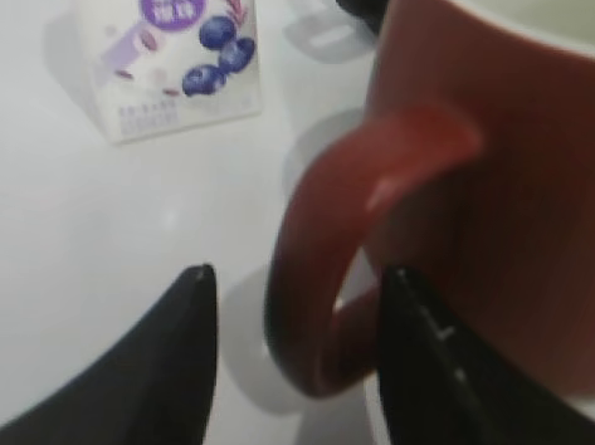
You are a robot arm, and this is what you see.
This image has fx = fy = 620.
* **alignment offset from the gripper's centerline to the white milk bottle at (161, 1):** Left 38 mm, up 47 mm.
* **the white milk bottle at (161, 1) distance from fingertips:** 101 mm.
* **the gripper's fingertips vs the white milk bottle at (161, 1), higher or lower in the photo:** Lower.
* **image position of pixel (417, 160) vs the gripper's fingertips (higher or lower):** Higher.
